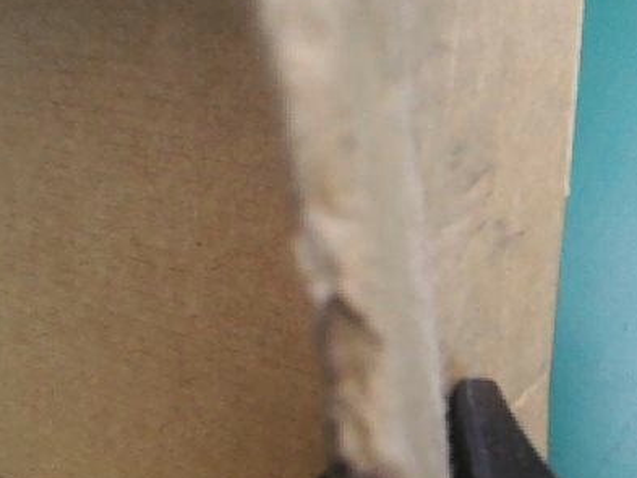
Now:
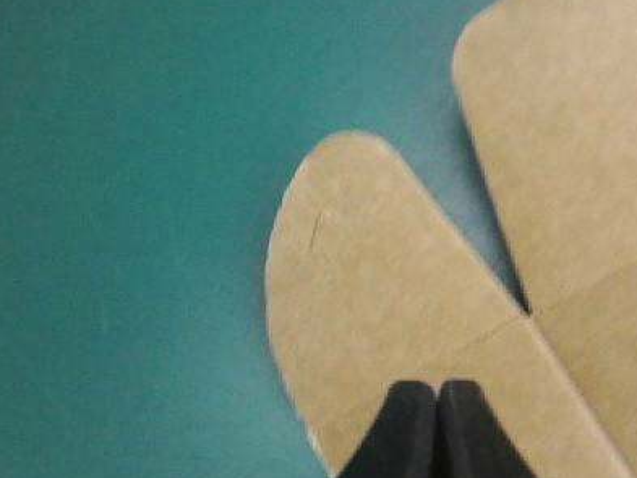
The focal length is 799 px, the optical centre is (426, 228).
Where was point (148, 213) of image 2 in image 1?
out of view
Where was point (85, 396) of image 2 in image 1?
out of view
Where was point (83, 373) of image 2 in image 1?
out of view
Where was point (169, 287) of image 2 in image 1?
out of view
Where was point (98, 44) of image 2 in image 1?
out of view
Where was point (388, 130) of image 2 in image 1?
out of view
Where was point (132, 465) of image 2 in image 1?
out of view
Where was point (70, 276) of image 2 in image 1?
out of view
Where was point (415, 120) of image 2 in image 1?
out of view
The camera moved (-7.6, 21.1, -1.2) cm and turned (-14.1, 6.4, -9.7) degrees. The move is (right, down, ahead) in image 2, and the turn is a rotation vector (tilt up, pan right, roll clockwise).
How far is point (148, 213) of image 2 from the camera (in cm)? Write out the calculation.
Same point in image 1: out of view, so can't triangulate
Depth by eye ≈ 32.0 cm
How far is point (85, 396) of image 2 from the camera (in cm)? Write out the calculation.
Same point in image 1: out of view, so can't triangulate
Depth by eye ≈ 31.4 cm
